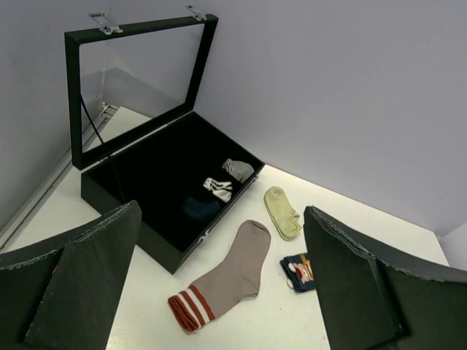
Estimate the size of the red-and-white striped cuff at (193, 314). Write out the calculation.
True size ≈ 7.0 cm
Opposite edges: (180, 292), (201, 327)
Size in pixels = √((201 − 180)² + (327 − 292)²) = 41 px
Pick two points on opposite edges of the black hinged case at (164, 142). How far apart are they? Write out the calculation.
True size ≈ 41.4 cm
Opposite edges: (149, 22), (181, 264)
Size in pixels = √((181 − 149)² + (264 − 22)²) = 244 px
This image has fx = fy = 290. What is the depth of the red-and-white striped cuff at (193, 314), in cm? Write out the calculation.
Distance from the camera = focal length × true size ÷ size in pixels = 290 × 7.0 ÷ 41 = 49.5 cm
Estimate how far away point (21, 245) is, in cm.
47.3
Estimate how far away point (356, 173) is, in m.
0.844
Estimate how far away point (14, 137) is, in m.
0.440
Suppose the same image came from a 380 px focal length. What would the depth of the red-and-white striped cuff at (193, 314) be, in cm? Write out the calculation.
Distance from the camera = focal length × true size ÷ size in pixels = 380 × 7.0 ÷ 41 = 64.9 cm
